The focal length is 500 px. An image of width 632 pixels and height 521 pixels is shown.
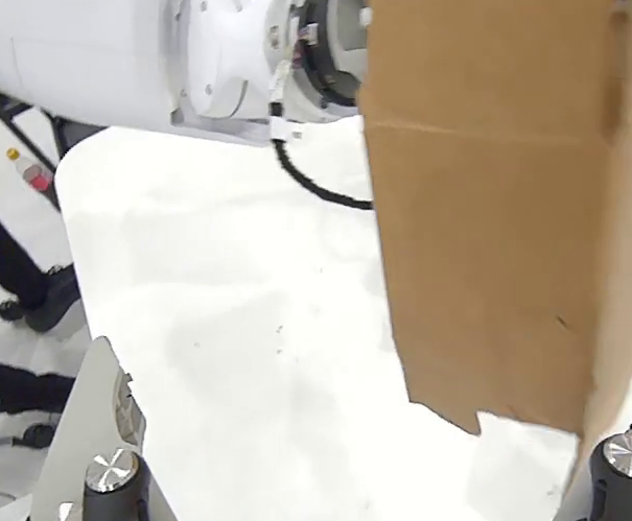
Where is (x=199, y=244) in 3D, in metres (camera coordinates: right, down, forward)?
(-0.123, -0.011, 0.516)

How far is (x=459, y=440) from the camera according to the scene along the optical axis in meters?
0.351

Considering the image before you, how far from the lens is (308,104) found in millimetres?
276

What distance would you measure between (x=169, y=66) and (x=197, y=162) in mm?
277

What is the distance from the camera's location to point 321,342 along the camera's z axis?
0.423 metres

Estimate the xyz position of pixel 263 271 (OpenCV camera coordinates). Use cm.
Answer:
(-5.8, 1.5, 47.8)

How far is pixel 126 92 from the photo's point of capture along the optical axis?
0.317m

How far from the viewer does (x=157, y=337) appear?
0.469m

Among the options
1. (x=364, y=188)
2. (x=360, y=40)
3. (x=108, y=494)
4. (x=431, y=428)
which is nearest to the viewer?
(x=108, y=494)

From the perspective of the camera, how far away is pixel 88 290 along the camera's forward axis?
51.9 centimetres

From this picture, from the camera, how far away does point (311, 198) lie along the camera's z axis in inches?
20.13

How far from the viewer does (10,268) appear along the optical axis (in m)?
1.190

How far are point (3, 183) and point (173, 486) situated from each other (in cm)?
166.0

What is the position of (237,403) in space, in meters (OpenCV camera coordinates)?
(-0.072, 0.120, 0.413)

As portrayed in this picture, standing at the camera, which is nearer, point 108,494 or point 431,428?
point 108,494

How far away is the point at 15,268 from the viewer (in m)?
1.197

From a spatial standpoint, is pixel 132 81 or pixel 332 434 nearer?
pixel 132 81

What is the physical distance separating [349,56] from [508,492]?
29.3 centimetres

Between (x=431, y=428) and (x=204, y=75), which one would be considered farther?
(x=431, y=428)

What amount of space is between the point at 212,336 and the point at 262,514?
16.0 centimetres

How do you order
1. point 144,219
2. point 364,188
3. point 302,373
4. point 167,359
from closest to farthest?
point 302,373 < point 167,359 < point 364,188 < point 144,219

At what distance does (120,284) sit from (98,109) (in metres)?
0.226

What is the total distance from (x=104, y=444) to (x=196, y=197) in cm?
47.2
